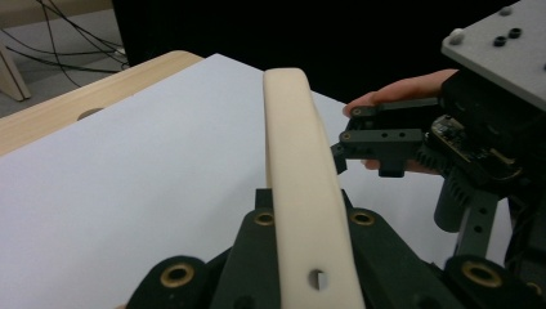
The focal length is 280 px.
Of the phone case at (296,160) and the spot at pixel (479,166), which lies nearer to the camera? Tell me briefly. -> the phone case at (296,160)
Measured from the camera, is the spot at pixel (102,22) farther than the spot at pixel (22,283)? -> Yes.
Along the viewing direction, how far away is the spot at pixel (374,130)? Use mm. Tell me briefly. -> 180 mm.
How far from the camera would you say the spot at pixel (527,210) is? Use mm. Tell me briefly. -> I'd say 132 mm.
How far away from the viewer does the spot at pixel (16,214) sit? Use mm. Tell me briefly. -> About 246 mm.
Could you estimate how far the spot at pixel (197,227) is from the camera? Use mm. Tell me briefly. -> The camera is 263 mm from the spot at pixel (197,227).
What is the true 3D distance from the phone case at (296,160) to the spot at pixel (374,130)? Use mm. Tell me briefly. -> Estimated: 115 mm.
